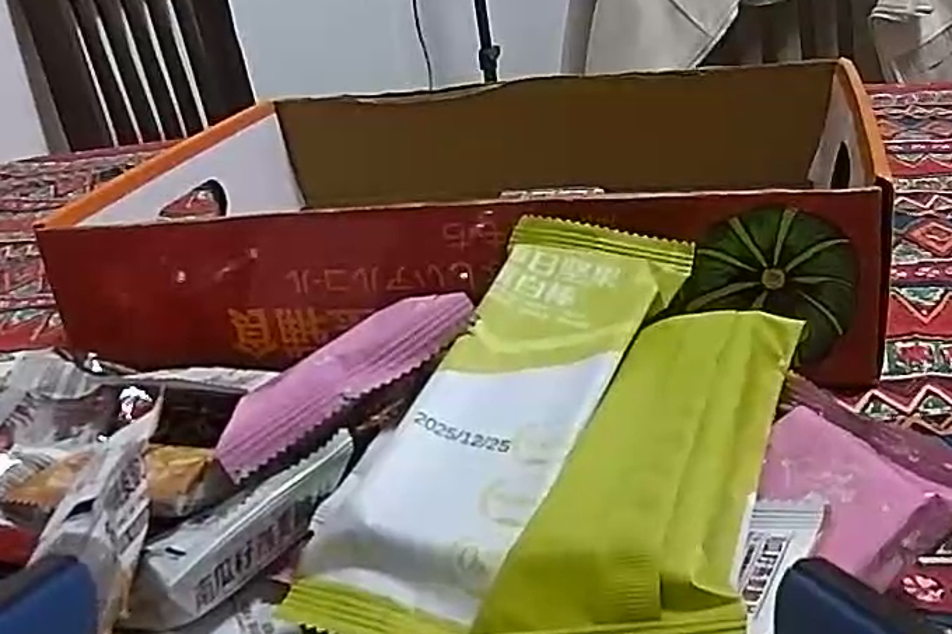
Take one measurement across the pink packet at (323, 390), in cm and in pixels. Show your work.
Real span ≈ 8.0 cm
Edges: (214, 459), (469, 299)
Apparent span = sqrt((469 - 214)^2 + (459 - 299)^2) = 301 px
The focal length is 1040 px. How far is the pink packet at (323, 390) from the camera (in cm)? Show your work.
Depth = focal length * real span / apparent span = 1040 * 8.0 / 301 = 27.6 cm
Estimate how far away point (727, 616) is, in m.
0.18
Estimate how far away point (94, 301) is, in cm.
40.7
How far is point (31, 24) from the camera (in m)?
1.01
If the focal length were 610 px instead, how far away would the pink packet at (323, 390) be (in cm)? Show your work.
Depth = focal length * real span / apparent span = 610 * 8.0 / 301 = 16.2 cm
